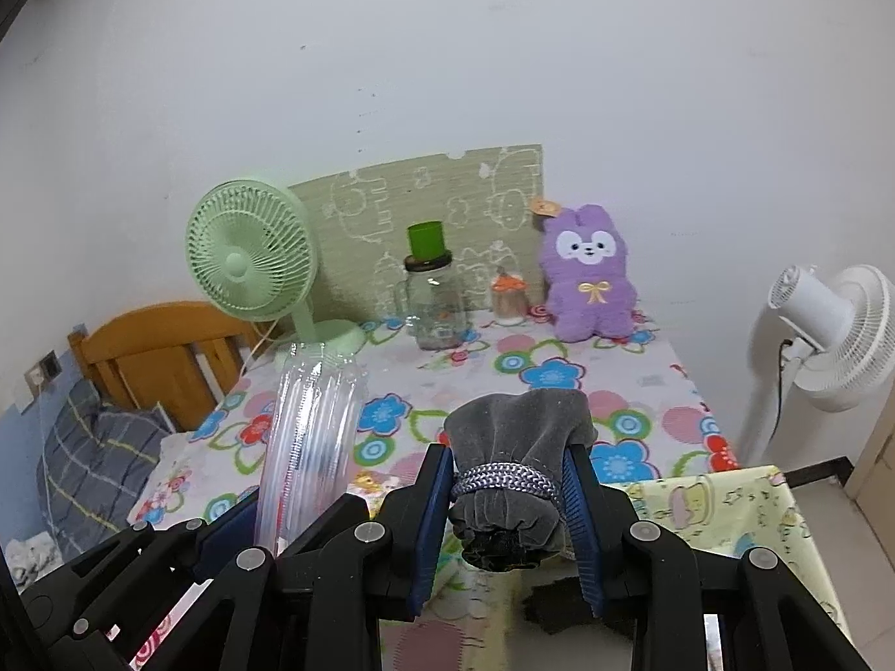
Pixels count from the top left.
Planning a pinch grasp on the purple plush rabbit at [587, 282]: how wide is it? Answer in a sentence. The width across the purple plush rabbit at [587, 282] works out to 0.120 meters.
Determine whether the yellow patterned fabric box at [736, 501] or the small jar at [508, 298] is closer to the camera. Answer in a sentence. Of the yellow patterned fabric box at [736, 501] and the small jar at [508, 298], the shallower in depth is the yellow patterned fabric box.
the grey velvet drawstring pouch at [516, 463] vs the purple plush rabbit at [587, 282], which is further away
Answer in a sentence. When the grey velvet drawstring pouch at [516, 463] and the purple plush rabbit at [587, 282] are compared by camera distance, the farther is the purple plush rabbit.
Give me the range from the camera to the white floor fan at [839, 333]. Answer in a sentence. From the lens, the white floor fan at [839, 333] is about 0.510 meters away.
